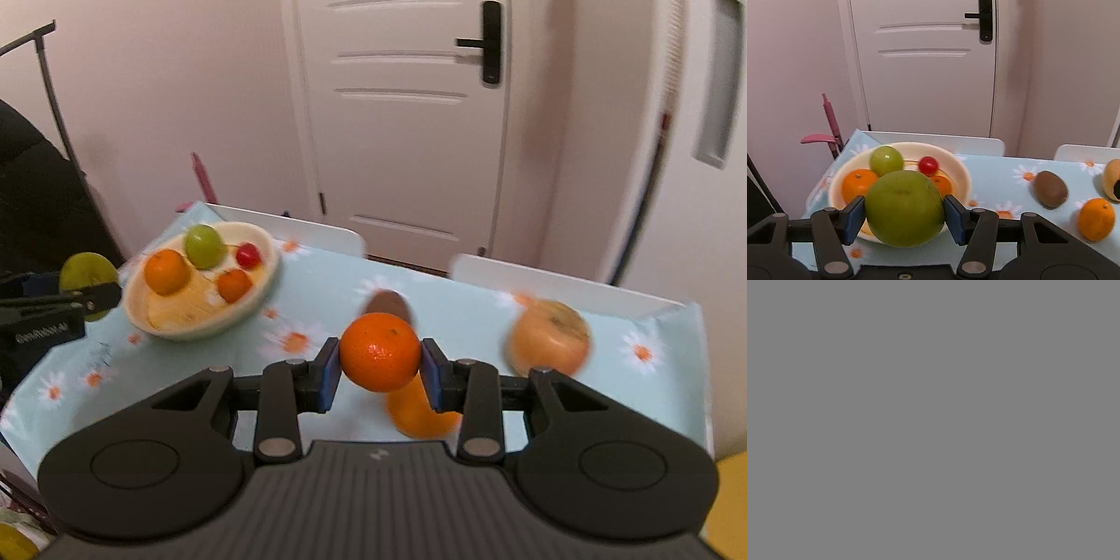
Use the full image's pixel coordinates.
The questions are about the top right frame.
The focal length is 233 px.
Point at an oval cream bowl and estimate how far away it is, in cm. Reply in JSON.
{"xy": [962, 174], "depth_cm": 32.6}
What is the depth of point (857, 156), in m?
0.38
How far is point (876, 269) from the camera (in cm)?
6.1
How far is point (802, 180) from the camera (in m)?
0.96
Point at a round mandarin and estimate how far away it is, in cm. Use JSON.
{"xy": [858, 185], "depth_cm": 30.1}
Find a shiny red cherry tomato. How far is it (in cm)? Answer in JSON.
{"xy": [928, 165], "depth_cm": 35.4}
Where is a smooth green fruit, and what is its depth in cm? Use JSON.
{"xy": [886, 160], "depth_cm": 33.9}
